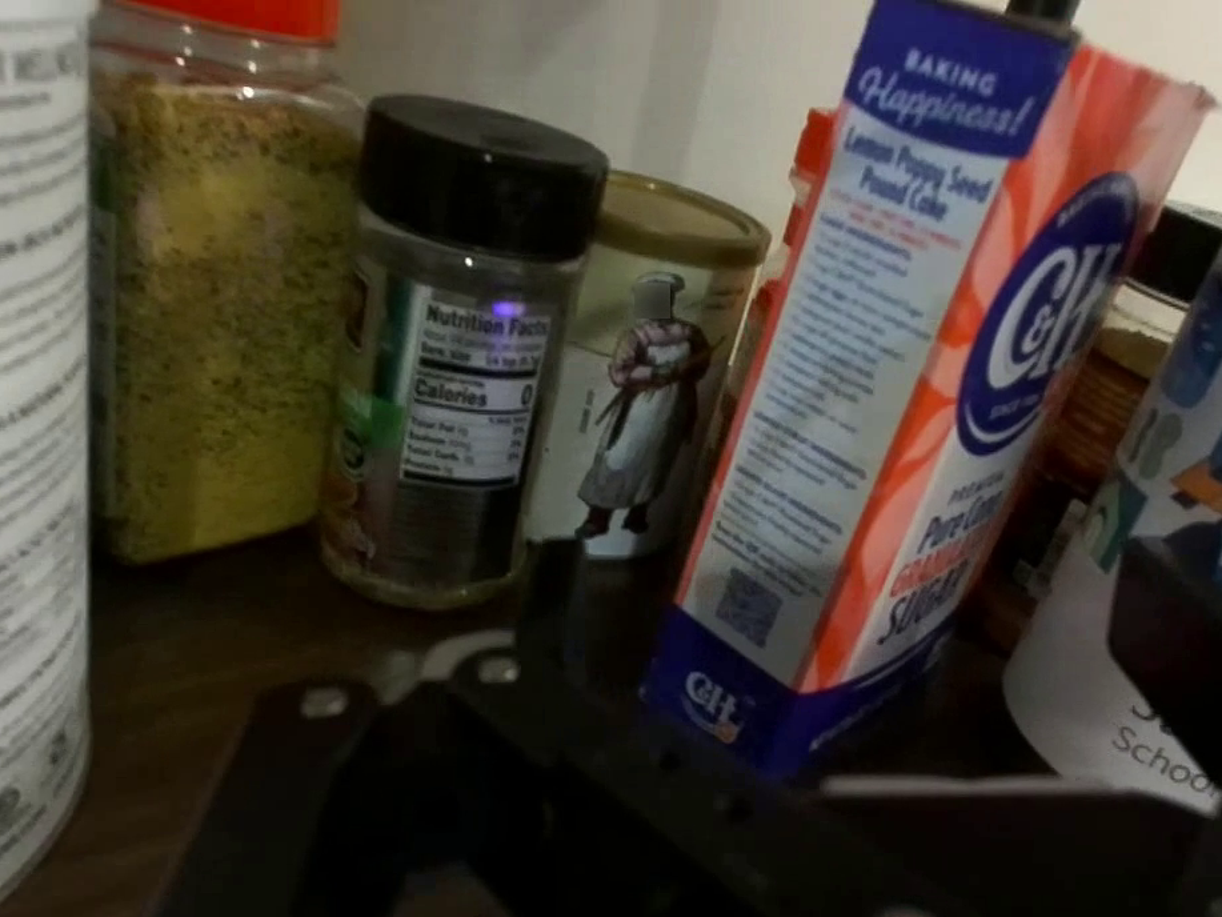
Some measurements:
A grasp on the spice jar near (484, 181) requires a jaw opening of about 0.048 m.
End to end, the spice jar near (484, 181) spans about 0.122 m.
